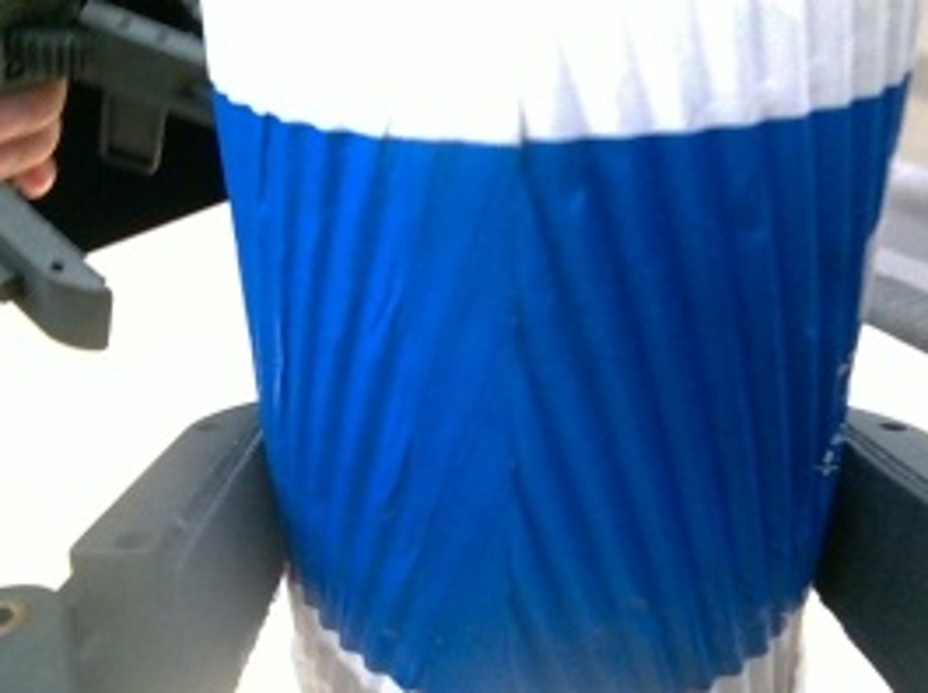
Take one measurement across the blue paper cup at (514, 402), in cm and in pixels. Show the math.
Real size ~ 5.3 cm
Endpoints: (260, 402), (842, 402)
Size in pixels = 842 - 260 = 582 px
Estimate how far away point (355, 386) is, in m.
0.061
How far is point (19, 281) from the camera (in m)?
0.163
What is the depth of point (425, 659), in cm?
6.9
